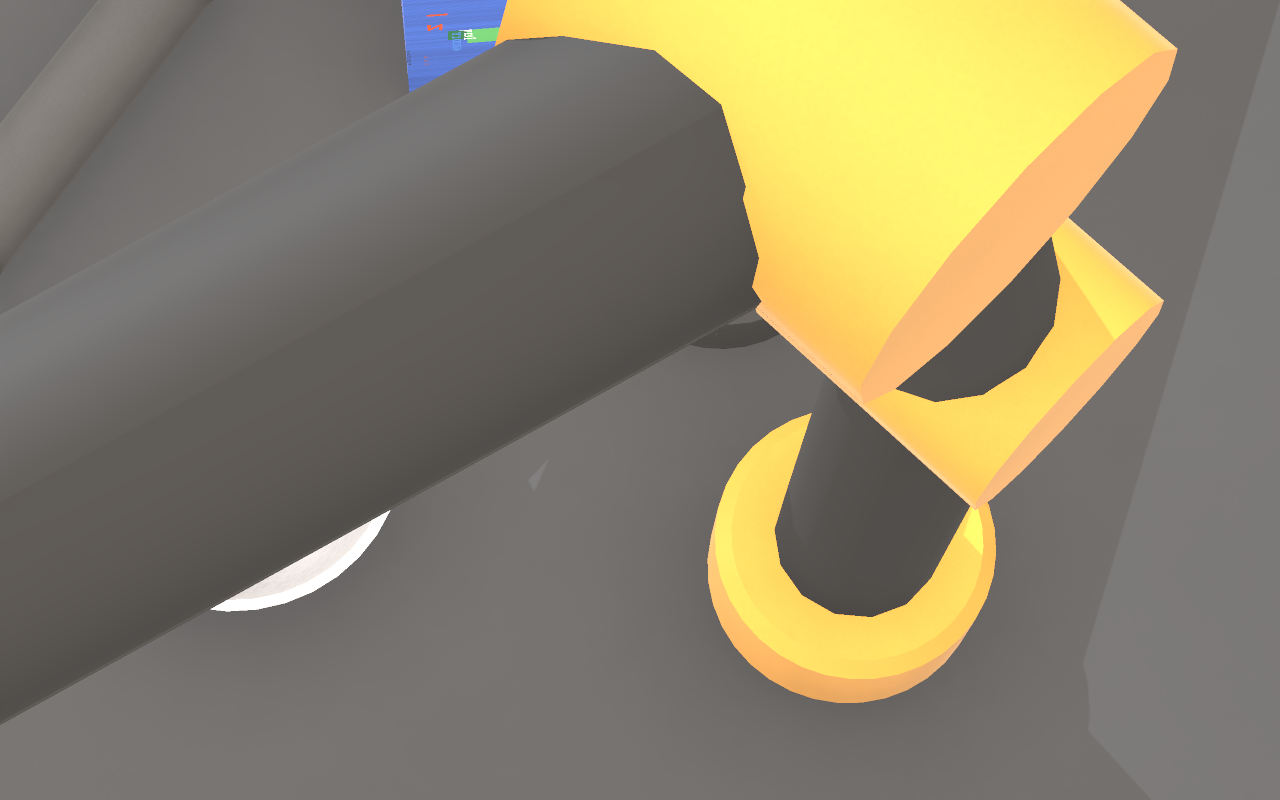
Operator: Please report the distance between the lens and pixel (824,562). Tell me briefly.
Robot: Roughly 67.0 centimeters.
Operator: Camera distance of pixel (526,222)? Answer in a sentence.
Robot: The camera is 31.0 centimeters from pixel (526,222).
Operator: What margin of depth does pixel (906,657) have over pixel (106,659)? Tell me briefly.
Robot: 37.8 centimeters more distance.
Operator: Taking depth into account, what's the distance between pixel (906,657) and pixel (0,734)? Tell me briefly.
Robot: About 23.7 centimeters apart.
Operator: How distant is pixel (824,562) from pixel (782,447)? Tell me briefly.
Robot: Looks like 5.4 centimeters.
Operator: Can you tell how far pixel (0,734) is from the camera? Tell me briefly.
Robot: About 71.7 centimeters.
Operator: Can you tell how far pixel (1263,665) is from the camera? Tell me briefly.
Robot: Maybe 73.9 centimeters.
